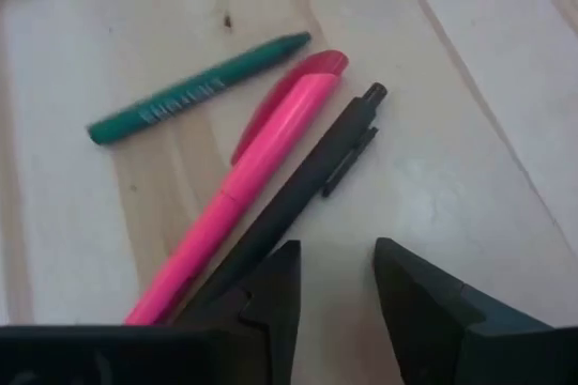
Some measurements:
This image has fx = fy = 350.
Input: Poking the green pen at (194, 88) so it moves away from the image's vertical centre line: left or right side?
Output: Right.
Input: Holding the green pen at (194, 88) still, which way must the gripper be shifted, left or right as the camera sees it, to end up at the green pen at (194, 88)?
Output: Left.
